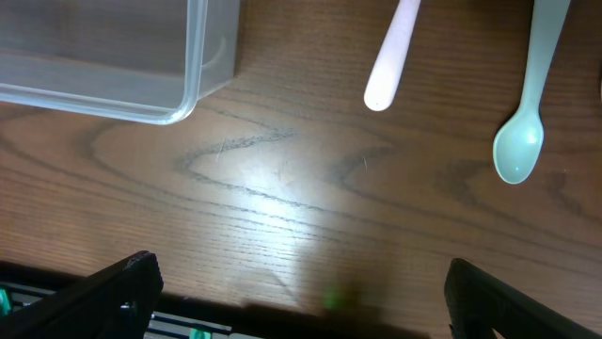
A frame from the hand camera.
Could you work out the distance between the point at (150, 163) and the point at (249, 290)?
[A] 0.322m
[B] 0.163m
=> [B] 0.163m
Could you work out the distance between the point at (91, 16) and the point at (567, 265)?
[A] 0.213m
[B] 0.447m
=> [B] 0.447m
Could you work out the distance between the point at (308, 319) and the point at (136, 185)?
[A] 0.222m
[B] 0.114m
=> [A] 0.222m
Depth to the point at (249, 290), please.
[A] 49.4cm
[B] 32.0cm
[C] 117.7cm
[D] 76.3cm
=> [B] 32.0cm
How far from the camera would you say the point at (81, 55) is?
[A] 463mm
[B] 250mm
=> [B] 250mm
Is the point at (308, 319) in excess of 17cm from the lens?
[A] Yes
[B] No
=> [A] Yes
